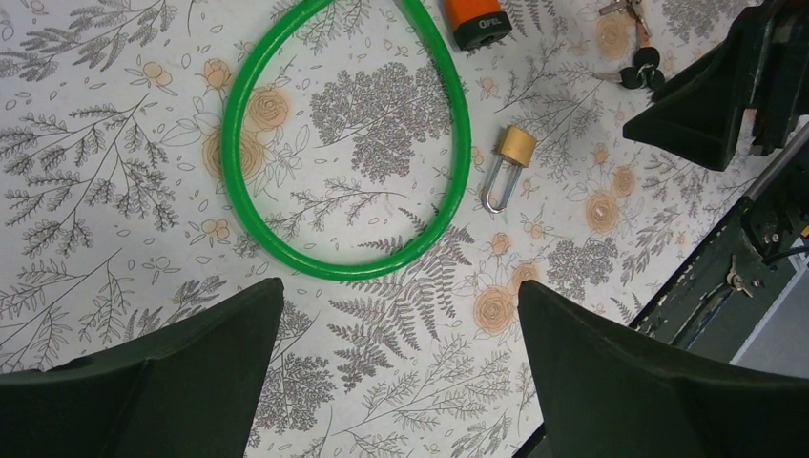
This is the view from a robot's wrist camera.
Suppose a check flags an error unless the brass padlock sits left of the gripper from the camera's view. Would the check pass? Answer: no
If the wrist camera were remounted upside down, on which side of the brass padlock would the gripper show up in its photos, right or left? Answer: right
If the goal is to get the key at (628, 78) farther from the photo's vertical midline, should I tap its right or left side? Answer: left
